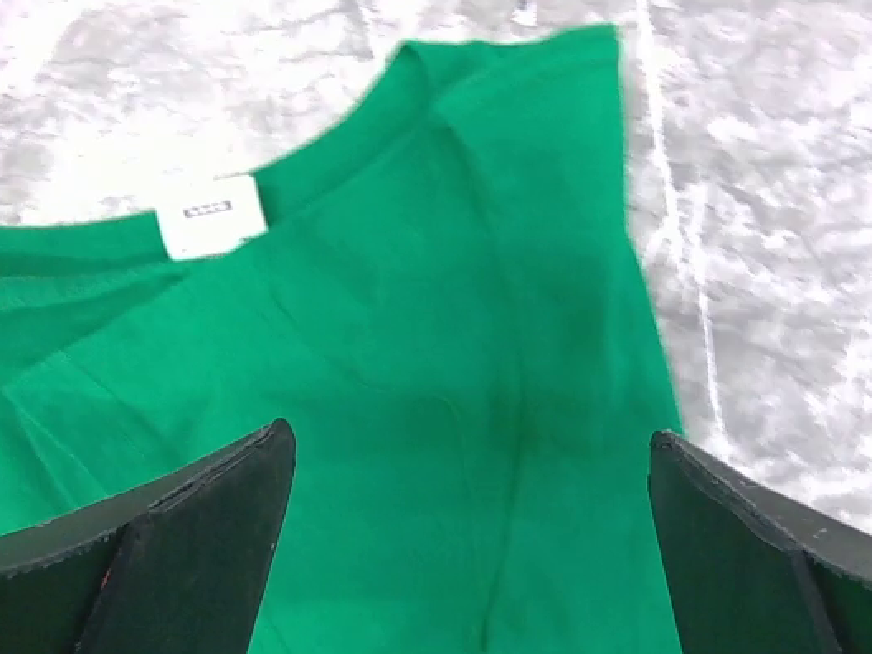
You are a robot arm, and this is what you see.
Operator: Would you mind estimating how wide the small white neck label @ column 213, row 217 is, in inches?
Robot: Best guess: 1.3 inches.
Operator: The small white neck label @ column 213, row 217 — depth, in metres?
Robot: Maybe 0.210 metres.
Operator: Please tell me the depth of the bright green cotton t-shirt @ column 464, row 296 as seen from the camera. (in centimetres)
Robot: Looks like 22.7 centimetres.
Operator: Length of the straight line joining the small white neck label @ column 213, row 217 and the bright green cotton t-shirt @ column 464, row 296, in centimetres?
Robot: About 8.7 centimetres apart.
